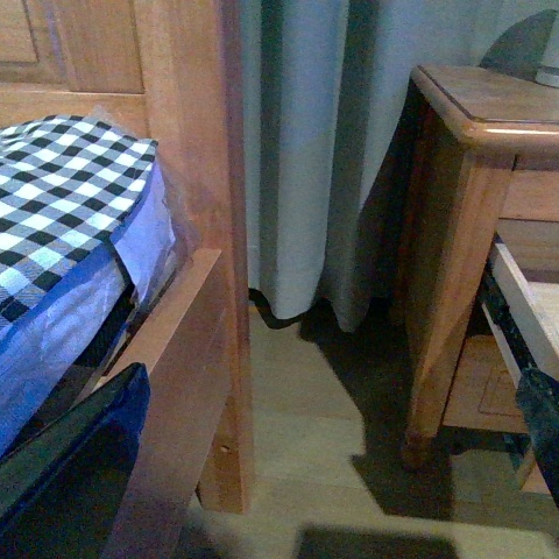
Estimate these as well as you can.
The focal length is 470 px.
- Which is nearer the gripper, the nightstand located at 476,127 or the checked cover located at 11,221?
- The checked cover
